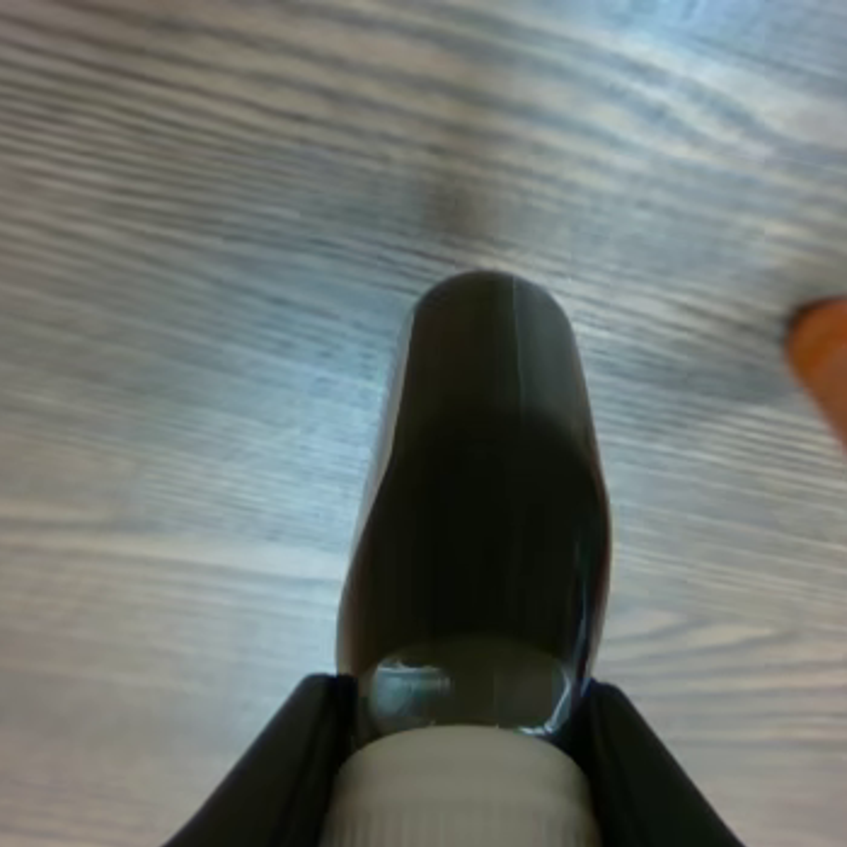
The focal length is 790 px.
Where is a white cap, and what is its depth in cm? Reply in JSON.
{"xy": [458, 797], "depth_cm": 6.8}
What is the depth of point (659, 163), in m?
0.178
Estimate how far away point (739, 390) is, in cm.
21.4
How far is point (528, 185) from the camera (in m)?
0.180
